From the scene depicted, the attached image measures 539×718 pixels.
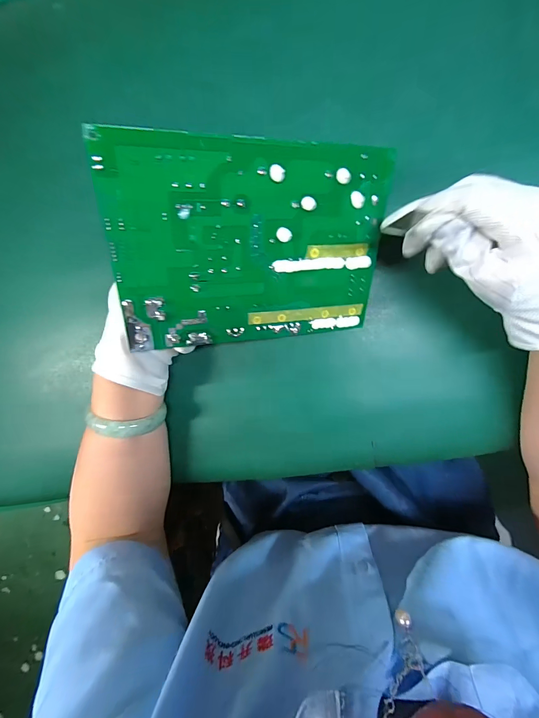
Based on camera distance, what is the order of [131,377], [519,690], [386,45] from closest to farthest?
[519,690] → [131,377] → [386,45]

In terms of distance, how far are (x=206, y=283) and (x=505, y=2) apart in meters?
0.354

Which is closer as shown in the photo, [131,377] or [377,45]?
[131,377]

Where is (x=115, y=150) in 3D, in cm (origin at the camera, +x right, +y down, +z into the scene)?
(-8.6, -11.7, 17.6)

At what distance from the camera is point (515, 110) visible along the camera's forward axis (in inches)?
10.50

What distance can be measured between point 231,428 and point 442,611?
8.63 inches

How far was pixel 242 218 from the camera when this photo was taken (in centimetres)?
21.5

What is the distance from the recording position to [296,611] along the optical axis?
0.787 feet

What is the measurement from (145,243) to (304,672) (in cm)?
29.1

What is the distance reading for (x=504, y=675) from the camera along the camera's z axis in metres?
0.157

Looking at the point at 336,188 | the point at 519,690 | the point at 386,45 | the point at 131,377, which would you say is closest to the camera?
the point at 519,690

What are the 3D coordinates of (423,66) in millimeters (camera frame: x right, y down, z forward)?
(138, -262, 283)

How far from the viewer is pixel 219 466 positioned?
0.334 meters

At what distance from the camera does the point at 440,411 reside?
1.050ft

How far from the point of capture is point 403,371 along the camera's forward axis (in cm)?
32.2

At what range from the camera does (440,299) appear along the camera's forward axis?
299mm

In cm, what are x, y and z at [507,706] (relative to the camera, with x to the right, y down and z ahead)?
(11.4, 16.6, 15.1)

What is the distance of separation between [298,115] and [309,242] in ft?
0.492

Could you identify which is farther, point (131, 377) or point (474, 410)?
point (474, 410)

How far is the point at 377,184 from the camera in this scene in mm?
232

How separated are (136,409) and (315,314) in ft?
0.576

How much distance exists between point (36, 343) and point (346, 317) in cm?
60.8

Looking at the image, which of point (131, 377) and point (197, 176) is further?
point (131, 377)
